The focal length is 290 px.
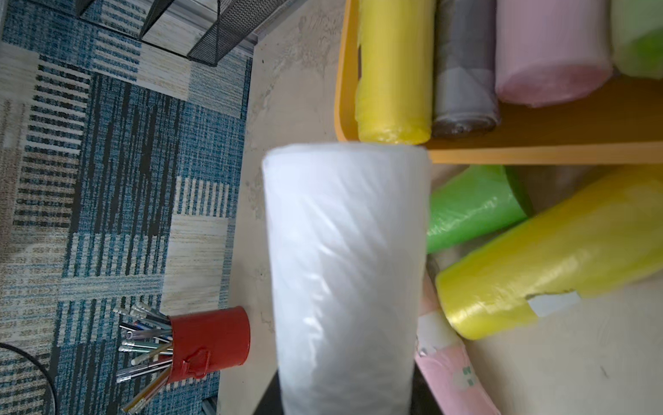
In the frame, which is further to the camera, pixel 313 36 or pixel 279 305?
pixel 313 36

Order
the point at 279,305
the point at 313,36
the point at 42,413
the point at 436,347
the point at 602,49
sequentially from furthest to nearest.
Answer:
the point at 42,413 > the point at 313,36 > the point at 436,347 > the point at 602,49 > the point at 279,305

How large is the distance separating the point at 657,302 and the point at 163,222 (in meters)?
0.659

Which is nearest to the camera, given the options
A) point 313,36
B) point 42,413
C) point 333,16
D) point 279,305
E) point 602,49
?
point 279,305

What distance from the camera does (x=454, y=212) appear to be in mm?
206

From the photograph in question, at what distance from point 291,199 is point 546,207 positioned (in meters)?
0.203

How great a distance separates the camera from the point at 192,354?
443 millimetres

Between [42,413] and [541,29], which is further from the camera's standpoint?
[42,413]

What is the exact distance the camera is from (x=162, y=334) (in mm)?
431

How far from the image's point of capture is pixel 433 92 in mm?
171

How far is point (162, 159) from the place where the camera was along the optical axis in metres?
0.570

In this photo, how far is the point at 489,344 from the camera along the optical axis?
21.2 cm

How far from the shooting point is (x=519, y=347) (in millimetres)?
198

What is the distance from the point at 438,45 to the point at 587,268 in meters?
0.140

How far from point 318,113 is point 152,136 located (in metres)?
0.352

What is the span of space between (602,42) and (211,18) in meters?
0.628

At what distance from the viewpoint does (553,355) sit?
0.183 meters

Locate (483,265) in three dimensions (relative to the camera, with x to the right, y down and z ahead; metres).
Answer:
(0.098, 0.035, 0.182)

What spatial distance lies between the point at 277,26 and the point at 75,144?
15.28 inches

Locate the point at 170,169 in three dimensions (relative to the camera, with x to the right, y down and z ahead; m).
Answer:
(-0.314, -0.070, 0.581)

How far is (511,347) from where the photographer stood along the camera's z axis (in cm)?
20.1

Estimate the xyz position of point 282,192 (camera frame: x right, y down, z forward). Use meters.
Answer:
(-0.010, -0.003, 0.063)

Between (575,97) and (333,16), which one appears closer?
(575,97)
